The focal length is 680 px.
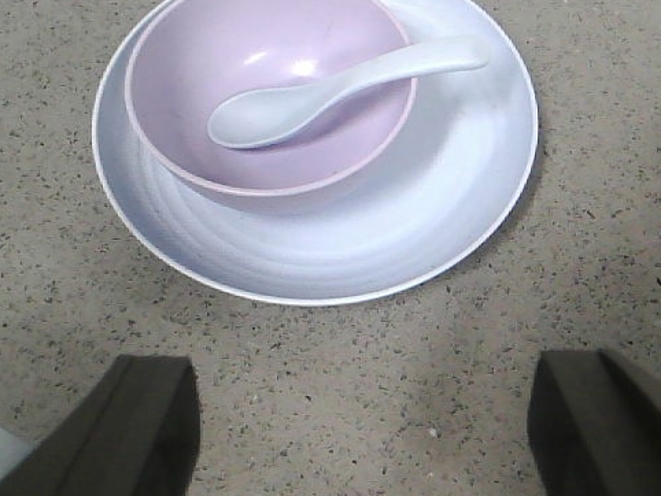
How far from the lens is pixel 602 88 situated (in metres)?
0.38

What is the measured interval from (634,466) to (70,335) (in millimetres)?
286

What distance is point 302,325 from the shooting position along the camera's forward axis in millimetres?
322

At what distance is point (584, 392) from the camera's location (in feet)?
0.34

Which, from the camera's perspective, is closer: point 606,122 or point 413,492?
point 413,492

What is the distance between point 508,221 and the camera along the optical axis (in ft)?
1.13

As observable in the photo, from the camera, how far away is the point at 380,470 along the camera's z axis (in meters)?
0.29

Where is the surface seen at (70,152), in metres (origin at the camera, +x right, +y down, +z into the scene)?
(-0.140, -0.052, 0.374)

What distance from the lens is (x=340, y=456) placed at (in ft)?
0.96

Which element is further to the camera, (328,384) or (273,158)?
(273,158)

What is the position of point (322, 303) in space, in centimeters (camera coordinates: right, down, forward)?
(-0.3, 2.4, 29.5)

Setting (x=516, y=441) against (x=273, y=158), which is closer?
(x=516, y=441)

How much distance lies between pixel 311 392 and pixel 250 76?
0.584 feet

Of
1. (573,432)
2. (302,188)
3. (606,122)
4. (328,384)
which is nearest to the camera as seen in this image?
(573,432)

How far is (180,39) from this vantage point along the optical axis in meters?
0.34

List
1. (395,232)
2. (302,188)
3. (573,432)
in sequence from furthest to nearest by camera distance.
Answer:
1. (395,232)
2. (302,188)
3. (573,432)

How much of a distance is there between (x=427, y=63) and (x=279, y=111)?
0.304ft

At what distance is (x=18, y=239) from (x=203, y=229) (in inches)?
3.68

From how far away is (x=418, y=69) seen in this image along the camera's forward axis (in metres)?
0.30

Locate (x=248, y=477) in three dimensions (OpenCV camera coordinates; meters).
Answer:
(-0.034, 0.096, 0.292)

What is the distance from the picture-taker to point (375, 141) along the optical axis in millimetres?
349

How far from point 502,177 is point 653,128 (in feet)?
0.34

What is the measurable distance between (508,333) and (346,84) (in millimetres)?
141
